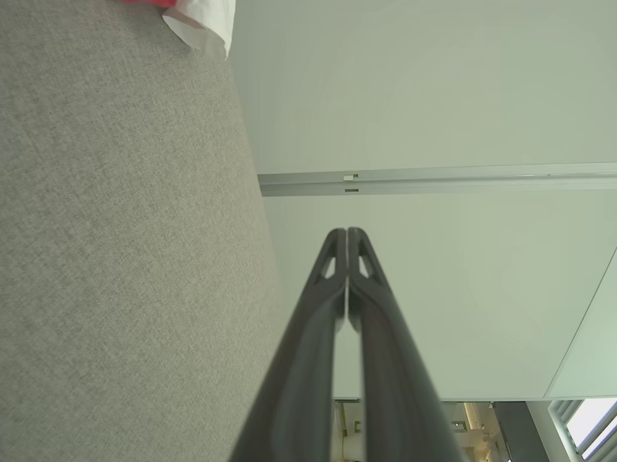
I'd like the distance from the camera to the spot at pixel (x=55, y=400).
About 15.0 cm

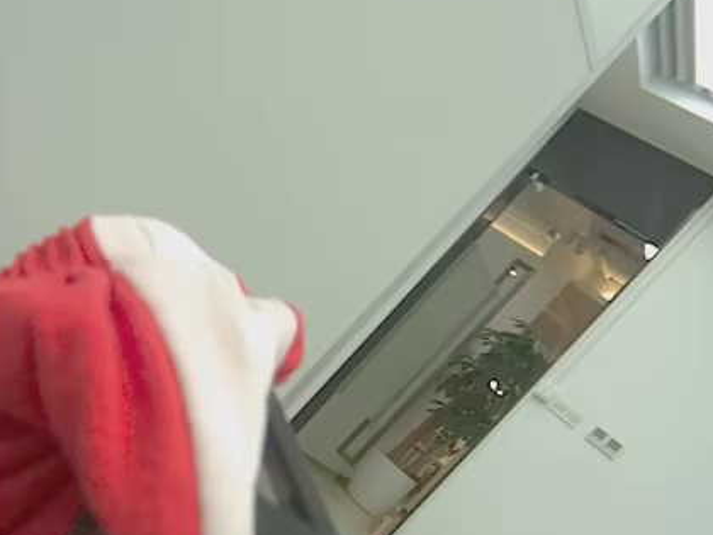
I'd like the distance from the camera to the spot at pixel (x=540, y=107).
About 108.4 cm

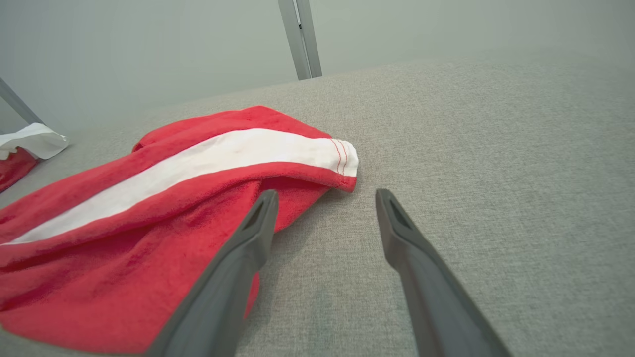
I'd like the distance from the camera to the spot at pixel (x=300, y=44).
About 60.2 cm

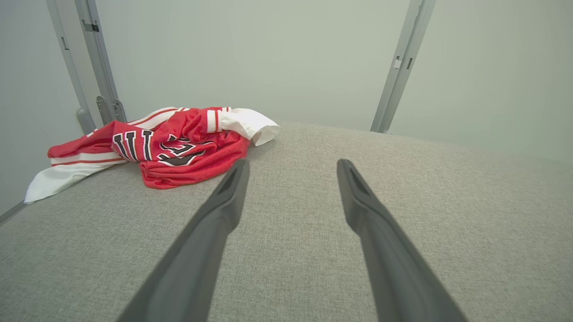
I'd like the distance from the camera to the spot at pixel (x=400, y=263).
About 6.3 cm

